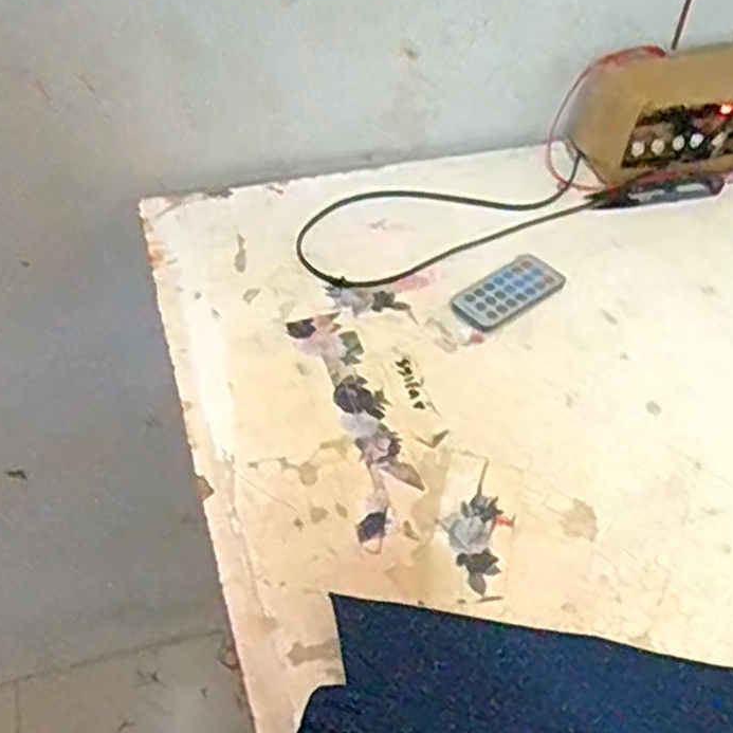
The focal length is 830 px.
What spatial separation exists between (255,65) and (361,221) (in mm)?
137

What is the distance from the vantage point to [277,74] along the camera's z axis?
0.645 metres

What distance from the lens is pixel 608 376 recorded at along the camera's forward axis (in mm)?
556

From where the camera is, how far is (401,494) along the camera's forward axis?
0.489 metres

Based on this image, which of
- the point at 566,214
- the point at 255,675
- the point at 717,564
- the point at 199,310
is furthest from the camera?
the point at 566,214

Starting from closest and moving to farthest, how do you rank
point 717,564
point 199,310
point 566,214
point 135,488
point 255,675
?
point 255,675, point 717,564, point 199,310, point 566,214, point 135,488

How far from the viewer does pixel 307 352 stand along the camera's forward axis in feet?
1.851

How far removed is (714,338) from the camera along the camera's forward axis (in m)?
0.585

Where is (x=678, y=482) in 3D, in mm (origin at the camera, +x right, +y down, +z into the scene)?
(188, 71, 501)

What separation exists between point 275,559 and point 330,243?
0.267 m

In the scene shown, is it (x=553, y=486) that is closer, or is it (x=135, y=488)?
(x=553, y=486)

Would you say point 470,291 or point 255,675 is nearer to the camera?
point 255,675

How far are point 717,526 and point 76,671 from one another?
941mm

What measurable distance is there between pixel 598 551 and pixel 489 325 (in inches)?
7.23

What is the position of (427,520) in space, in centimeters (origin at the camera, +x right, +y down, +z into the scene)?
(3.5, 9.0, 47.7)

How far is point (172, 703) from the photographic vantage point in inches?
44.01

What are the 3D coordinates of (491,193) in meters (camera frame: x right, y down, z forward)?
(0.102, -0.140, 0.695)

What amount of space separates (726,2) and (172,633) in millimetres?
990

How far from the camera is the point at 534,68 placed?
2.257 ft

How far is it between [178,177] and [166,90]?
7.3 centimetres

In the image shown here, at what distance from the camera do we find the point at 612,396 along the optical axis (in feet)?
1.788

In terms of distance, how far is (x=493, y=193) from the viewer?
693 mm

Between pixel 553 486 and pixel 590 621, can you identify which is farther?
pixel 553 486
